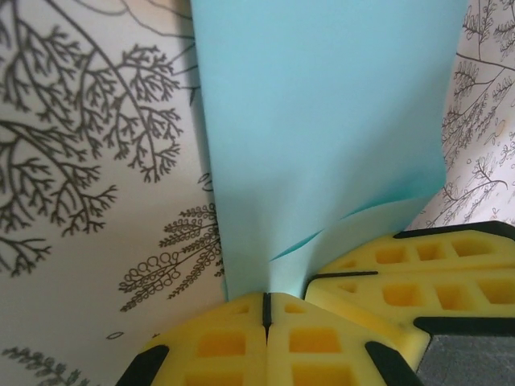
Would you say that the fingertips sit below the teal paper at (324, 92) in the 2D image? yes
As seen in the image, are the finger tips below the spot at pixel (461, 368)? no
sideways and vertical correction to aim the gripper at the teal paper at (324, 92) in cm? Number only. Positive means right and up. 1.4, 6.1
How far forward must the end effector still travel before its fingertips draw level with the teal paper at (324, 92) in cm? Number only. 1.0
